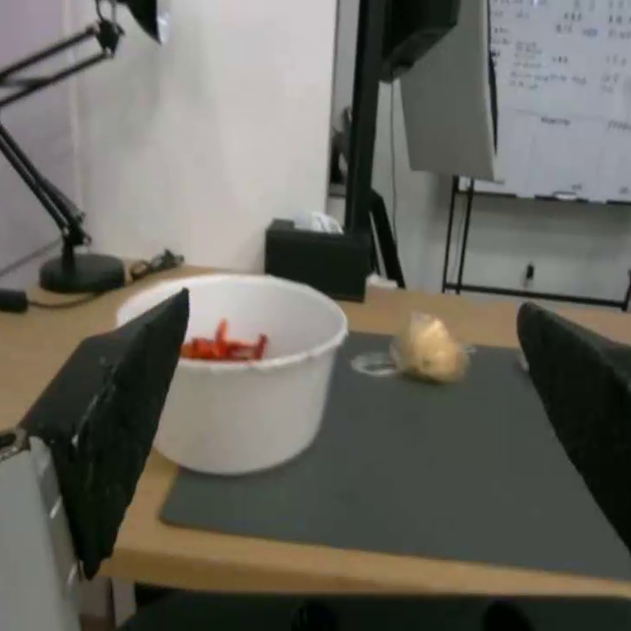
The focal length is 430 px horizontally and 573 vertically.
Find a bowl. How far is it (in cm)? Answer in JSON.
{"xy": [236, 417], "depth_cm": 36.2}
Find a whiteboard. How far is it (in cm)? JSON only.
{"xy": [613, 84], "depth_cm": 271.7}
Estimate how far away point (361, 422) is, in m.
0.479
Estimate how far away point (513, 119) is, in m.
2.807
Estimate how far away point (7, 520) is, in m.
0.063
